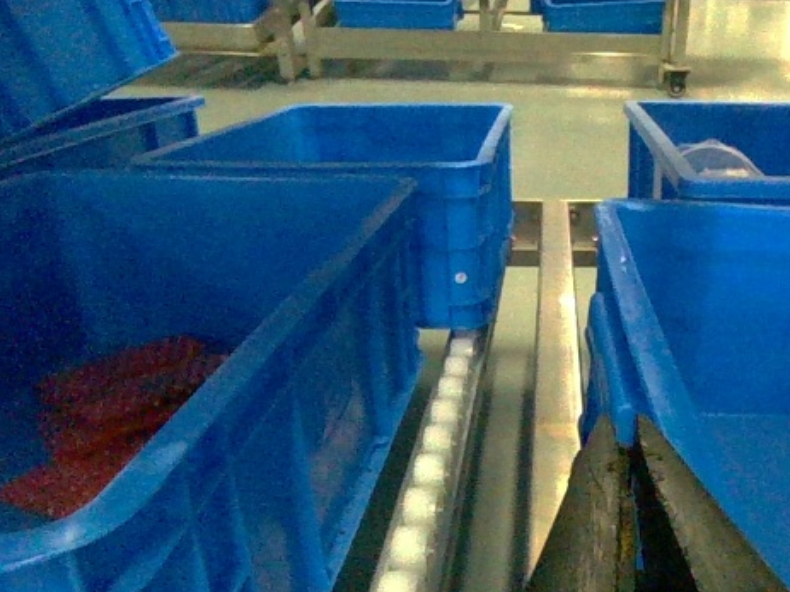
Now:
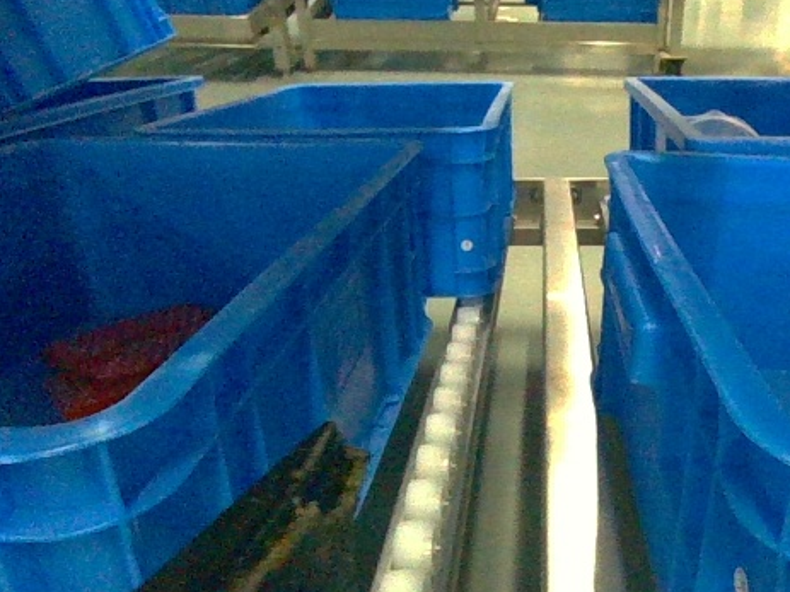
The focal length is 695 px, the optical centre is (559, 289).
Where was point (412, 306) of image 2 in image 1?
[403, 344]
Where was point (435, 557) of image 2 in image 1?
out of view
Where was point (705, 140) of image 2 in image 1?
[698, 180]
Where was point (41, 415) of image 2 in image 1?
[32, 453]
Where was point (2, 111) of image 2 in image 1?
[1, 140]
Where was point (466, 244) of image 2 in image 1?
[460, 277]
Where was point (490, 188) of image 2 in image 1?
[485, 220]
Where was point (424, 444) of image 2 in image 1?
[412, 487]
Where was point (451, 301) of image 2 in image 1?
[445, 332]
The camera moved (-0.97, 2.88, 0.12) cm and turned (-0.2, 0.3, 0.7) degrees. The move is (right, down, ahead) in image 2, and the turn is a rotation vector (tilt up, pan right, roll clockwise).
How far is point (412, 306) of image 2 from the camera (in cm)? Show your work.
Same point in image 1: (403, 344)
Lens distortion: small
Corrected for the turn = (403, 344) rotated by (0.2, -0.3, -0.7) degrees = (400, 344)
Disparity in y = 344 - 306 = 38 px
Pixels from centre = 344 - 289 = 55 px
Depth = (focal length * move down - pixels from centre * move ahead) / disparity = (695 * 2.88 - 55 * 0.12) / 38 = (2001.6 - 6.6) / 38 = 1995 / 38 = 52.5 cm
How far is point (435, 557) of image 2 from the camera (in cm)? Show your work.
Same point in image 1: out of view, so can't triangulate
Estimated depth ≈ 37.1 cm
